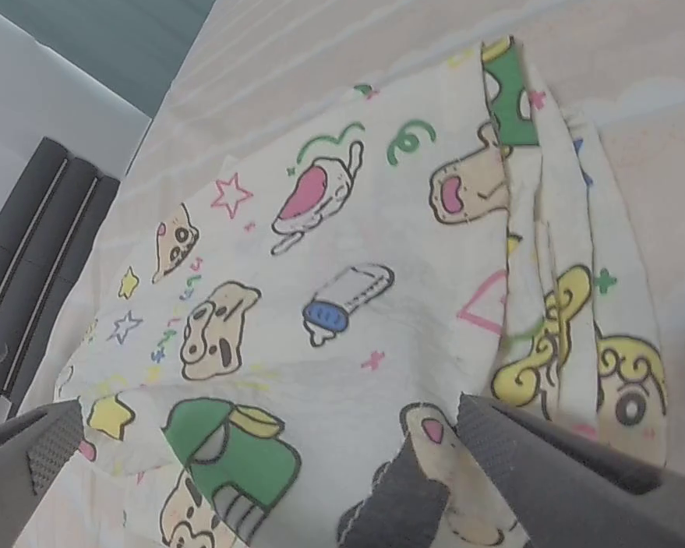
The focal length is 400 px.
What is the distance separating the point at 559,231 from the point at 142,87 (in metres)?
2.313

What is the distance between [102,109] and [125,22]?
0.528 metres

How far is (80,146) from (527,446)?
2183 mm

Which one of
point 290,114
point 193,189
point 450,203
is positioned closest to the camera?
point 450,203

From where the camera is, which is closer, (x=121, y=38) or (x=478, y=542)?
(x=478, y=542)

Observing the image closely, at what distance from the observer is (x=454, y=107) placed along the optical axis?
0.139 meters

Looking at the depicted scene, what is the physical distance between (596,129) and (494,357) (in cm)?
9.2

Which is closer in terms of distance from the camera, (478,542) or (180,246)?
(478,542)

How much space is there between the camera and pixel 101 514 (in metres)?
0.201

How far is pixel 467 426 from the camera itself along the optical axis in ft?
0.340

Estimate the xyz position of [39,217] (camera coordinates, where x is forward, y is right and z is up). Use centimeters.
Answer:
(148.9, -136.6, 21.6)

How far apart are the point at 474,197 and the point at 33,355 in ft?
6.182

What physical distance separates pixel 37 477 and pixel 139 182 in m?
0.479

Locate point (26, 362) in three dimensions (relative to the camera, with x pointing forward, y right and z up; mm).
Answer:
(1371, -1297, -427)

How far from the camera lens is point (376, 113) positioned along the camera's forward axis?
0.522ft

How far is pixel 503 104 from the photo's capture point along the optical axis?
0.425ft

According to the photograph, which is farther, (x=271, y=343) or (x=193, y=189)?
(x=193, y=189)

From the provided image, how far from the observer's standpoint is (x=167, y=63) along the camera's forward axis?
1.721 m

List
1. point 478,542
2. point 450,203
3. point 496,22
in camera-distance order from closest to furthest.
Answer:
point 478,542 → point 450,203 → point 496,22

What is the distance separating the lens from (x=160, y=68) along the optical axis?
5.731ft

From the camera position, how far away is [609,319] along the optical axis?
100 millimetres

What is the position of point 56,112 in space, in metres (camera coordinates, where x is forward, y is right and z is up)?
(1.560, -1.404, 0.772)

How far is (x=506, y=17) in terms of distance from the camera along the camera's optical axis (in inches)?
7.15
